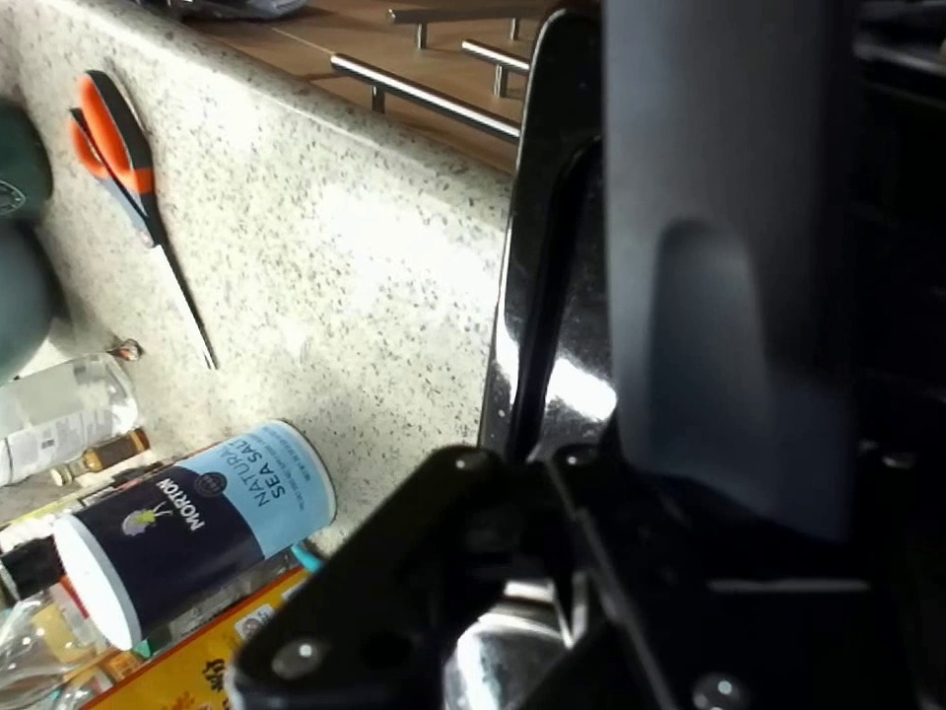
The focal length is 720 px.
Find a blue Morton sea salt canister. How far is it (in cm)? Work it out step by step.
Pixel: (161, 543)
Opposite edges: (165, 468), (229, 581)
Size in pixels = √((229 - 165)² + (581 - 468)²) = 130 px
Actual size ≈ 7.8 cm
Distance = focal length × actual size / size in pixels = 720 × 7.8 / 130 = 43.2 cm
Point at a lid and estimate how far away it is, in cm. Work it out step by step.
Pixel: (86, 563)
Opposite edges: (60, 517), (132, 646)
Size in pixels = √((132 - 60)² + (646 - 517)²) = 148 px
Actual size ≈ 8.3 cm
Distance = focal length × actual size / size in pixels = 720 × 8.3 / 148 = 40.4 cm
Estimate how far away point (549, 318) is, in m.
0.234
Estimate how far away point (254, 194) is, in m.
0.409
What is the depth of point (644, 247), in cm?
12.6
